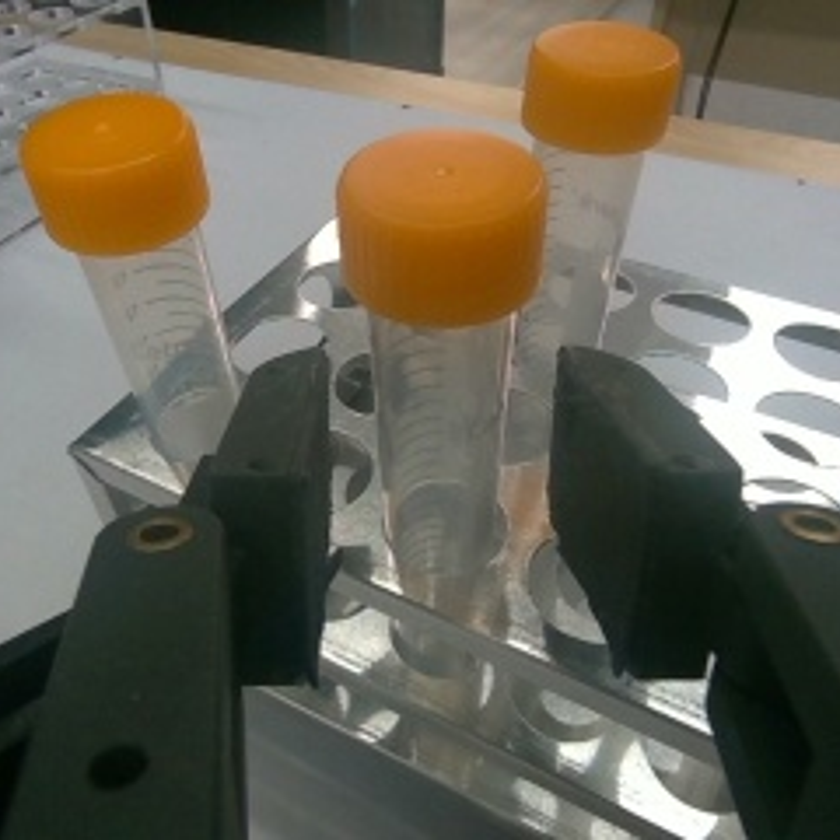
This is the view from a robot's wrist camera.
<question>Turn this picture upside down. Is the orange-capped graduated tube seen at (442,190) then on the right or left of the orange cap seen at (113,159)?</question>
<answer>left</answer>
<question>Which direction, left or right in the image, do you nudge the orange-capped graduated tube to move it farther from the orange cap seen at (113,159)?</question>
<answer>right</answer>
